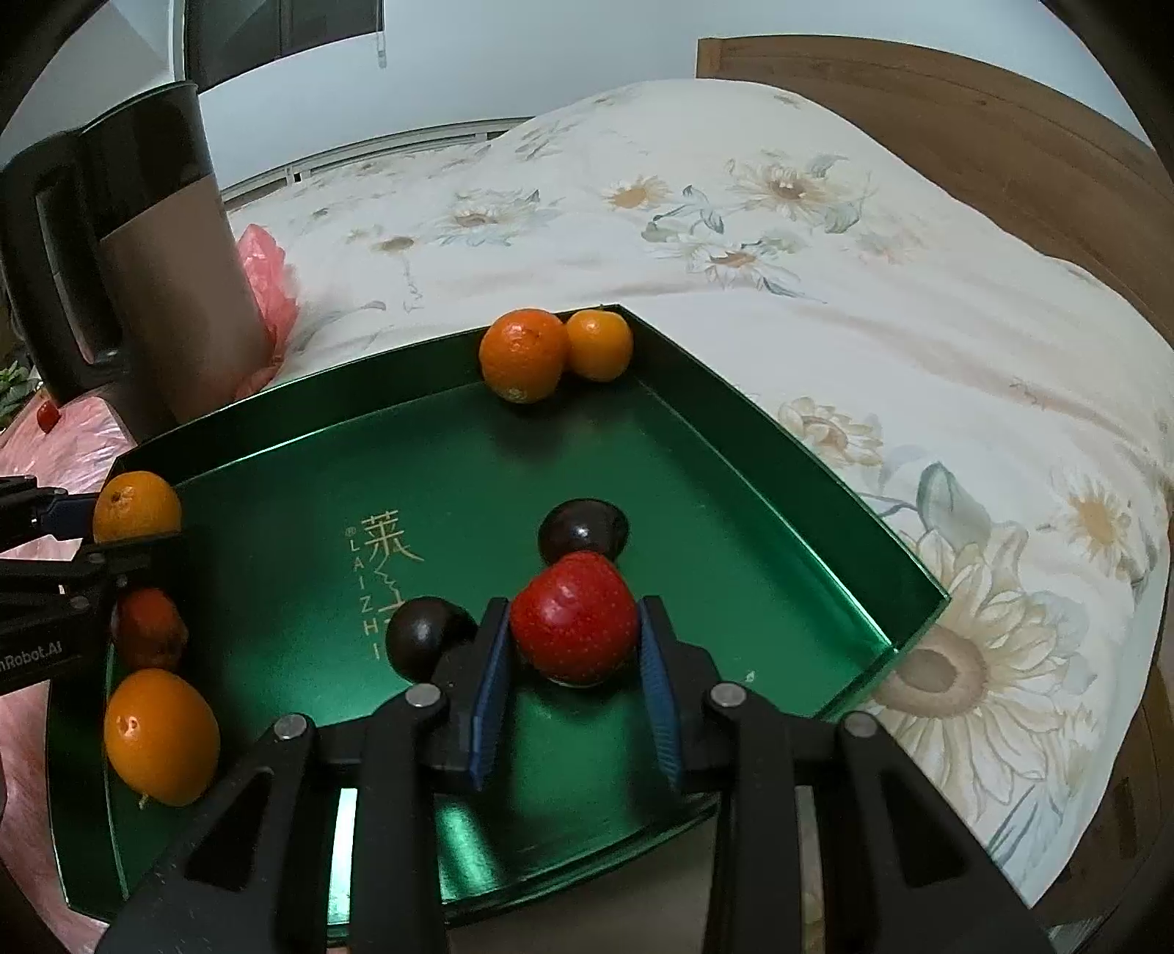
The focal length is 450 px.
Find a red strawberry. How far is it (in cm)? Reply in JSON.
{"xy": [572, 621], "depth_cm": 9.8}
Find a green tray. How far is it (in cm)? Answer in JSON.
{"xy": [389, 465], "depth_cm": 18.5}
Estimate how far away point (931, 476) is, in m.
0.165
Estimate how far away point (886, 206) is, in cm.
34.8
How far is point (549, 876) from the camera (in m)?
0.080
